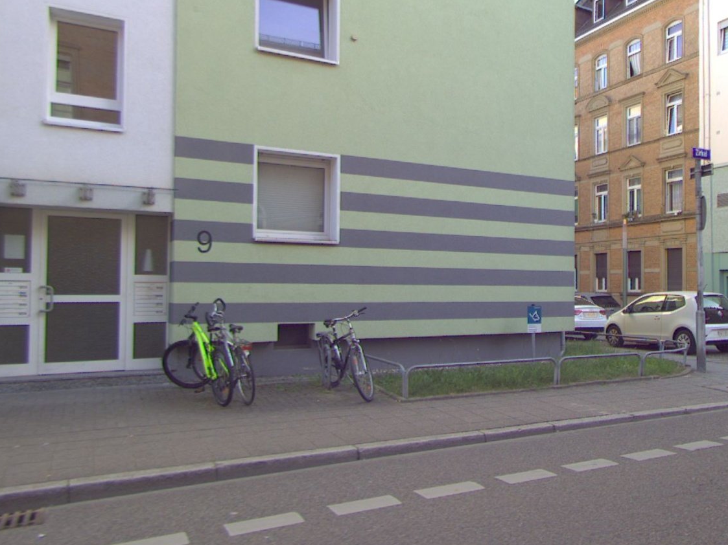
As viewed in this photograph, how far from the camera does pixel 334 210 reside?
10.2 metres

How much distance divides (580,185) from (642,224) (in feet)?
16.1

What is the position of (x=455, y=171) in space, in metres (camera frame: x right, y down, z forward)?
(1.61, -1.70, 11.00)

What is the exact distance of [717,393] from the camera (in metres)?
8.30

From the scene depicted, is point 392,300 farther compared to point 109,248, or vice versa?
point 392,300

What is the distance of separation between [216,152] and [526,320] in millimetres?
5631

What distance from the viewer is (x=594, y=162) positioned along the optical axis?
100ft

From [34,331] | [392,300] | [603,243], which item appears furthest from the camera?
[603,243]

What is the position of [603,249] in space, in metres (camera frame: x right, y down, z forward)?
(11.72, -1.08, 29.79)

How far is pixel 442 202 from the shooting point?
10.9 m

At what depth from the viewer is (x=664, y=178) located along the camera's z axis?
26.5 meters

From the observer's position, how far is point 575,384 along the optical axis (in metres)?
8.95

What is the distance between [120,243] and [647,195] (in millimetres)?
24082

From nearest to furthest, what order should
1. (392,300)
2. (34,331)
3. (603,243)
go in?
1. (34,331)
2. (392,300)
3. (603,243)

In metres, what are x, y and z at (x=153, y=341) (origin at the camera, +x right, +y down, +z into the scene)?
(-2.92, 0.94, 9.66)

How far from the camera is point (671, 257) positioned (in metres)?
26.2

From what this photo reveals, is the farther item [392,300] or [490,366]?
[392,300]

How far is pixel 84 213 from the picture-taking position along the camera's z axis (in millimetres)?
9361

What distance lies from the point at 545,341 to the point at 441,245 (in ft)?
9.51

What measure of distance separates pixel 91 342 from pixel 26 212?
71.8 inches

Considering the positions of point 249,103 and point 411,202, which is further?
point 411,202

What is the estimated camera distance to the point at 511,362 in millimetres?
9556

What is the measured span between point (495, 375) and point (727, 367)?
475 centimetres
